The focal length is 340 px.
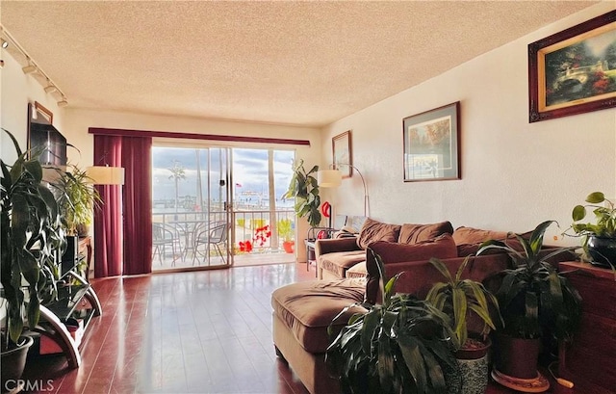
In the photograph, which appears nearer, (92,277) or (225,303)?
(225,303)

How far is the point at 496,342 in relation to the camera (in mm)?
2105

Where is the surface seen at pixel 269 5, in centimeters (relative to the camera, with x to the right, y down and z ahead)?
(-25, -123, 219)

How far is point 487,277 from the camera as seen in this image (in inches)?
86.0

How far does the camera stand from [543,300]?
1938mm

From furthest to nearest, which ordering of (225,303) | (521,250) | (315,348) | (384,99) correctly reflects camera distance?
(384,99) → (225,303) → (521,250) → (315,348)

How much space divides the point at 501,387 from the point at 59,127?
17.7 feet

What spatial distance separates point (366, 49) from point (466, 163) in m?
1.44

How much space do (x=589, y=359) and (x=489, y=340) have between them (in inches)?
22.6

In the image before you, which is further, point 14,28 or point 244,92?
point 244,92

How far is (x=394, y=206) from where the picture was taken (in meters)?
4.32

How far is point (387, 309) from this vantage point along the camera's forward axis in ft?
5.48

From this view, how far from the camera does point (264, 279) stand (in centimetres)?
475

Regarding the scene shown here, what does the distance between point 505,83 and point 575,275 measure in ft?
5.45

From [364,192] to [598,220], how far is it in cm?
302

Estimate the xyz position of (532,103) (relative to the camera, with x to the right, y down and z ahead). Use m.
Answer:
(1.75, -0.73, 2.66)

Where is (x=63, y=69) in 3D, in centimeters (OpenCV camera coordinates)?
(-238, -124, 333)

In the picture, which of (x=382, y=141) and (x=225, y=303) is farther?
(x=382, y=141)

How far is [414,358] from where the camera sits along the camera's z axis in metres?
1.46

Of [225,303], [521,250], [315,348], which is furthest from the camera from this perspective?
[225,303]

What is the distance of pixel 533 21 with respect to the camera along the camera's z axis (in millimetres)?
2496

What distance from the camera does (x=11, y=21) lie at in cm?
241

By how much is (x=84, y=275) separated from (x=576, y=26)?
520cm
